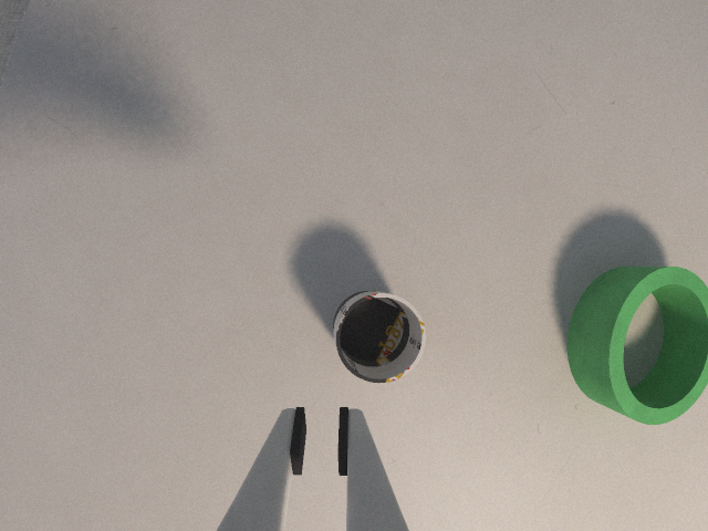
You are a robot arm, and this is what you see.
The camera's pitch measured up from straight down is 6°.
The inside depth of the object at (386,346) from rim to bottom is 4.0 centimeters.
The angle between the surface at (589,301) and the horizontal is 90°.
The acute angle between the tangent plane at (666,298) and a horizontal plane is 90°.
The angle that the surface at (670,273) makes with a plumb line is 89°.
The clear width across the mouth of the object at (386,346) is 4.0 centimeters.
